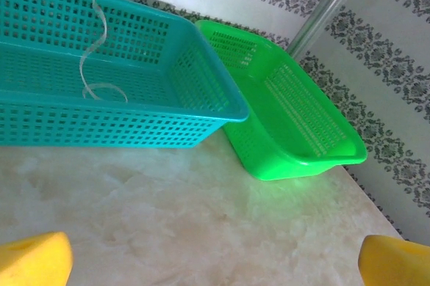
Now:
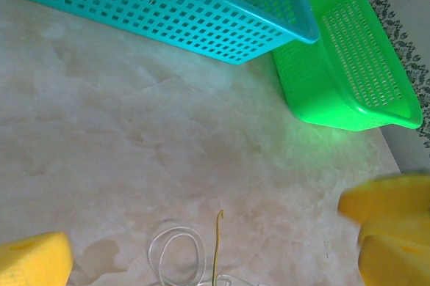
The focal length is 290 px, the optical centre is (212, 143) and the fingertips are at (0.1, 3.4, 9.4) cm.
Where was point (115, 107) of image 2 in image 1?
[87, 216]
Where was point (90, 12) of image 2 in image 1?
[55, 142]
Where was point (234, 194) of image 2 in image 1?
[208, 266]
